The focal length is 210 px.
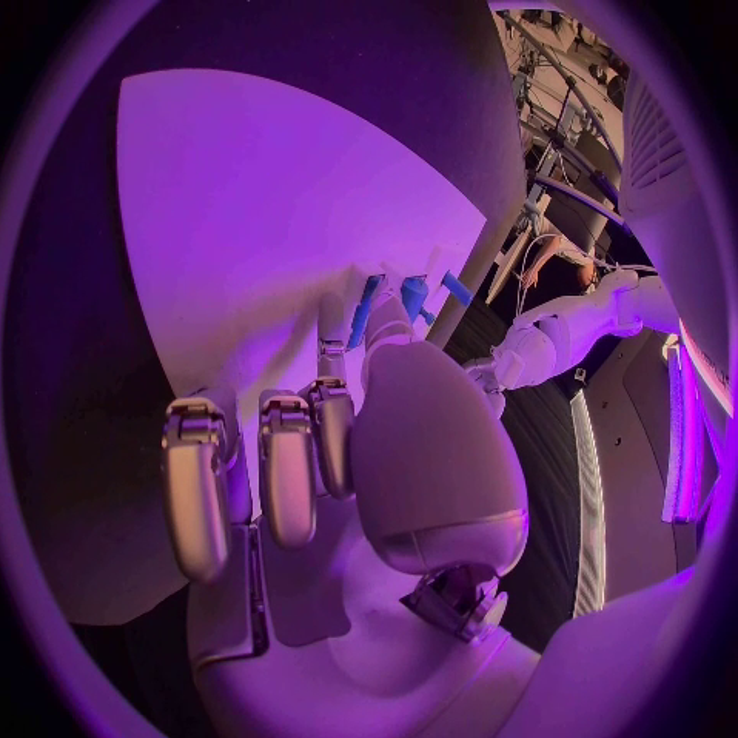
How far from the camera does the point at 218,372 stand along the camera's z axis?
0.10 meters

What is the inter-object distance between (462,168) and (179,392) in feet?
0.86

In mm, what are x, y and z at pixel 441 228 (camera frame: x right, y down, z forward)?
(74, -114, 185)

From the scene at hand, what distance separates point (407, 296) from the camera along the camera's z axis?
0.15m

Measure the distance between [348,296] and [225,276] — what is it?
3.34 inches

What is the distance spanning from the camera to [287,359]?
136 millimetres

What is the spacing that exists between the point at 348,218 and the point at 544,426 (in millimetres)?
2109

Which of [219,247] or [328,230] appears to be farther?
[328,230]

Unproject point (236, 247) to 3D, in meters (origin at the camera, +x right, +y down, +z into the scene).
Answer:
(-0.055, -0.041, 0.070)

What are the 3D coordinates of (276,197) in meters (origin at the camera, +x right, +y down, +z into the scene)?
(-0.039, -0.058, 0.071)

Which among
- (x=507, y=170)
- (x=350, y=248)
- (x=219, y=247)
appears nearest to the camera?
(x=219, y=247)

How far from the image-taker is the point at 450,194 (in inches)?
6.39

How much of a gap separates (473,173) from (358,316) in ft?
0.61

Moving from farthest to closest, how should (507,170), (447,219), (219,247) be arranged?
(507,170) → (447,219) → (219,247)

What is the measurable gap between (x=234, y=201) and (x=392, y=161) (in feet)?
0.30

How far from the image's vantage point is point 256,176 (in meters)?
0.06

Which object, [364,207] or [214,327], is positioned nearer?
[214,327]

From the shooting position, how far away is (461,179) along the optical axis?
0.529 feet

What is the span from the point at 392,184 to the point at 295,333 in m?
0.10

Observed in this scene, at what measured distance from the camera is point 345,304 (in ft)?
0.48

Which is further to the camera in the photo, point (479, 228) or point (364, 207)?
point (479, 228)

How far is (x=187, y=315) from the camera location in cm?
6.7

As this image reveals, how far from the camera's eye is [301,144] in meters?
0.06
